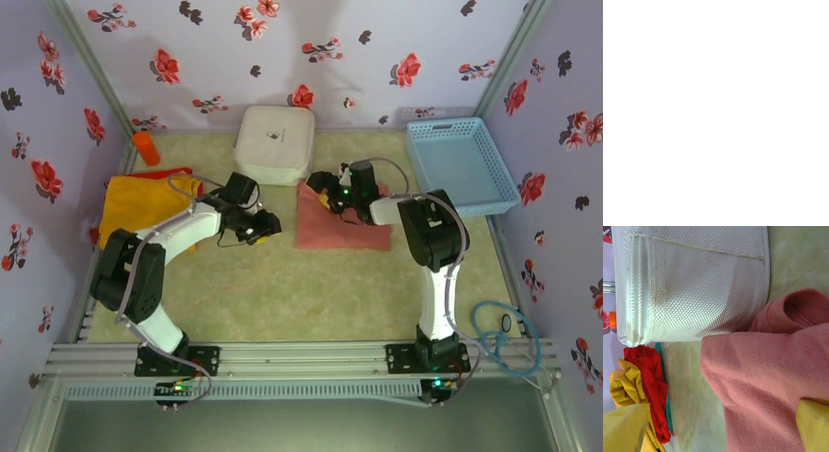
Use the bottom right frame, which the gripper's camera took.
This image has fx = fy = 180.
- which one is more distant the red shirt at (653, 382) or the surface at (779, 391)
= red shirt at (653, 382)
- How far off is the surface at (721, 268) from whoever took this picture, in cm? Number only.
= 10.5
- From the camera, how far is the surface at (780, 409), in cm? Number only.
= 10.0
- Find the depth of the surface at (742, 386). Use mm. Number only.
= 115
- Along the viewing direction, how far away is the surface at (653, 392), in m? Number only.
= 0.383
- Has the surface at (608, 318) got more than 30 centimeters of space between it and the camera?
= Yes
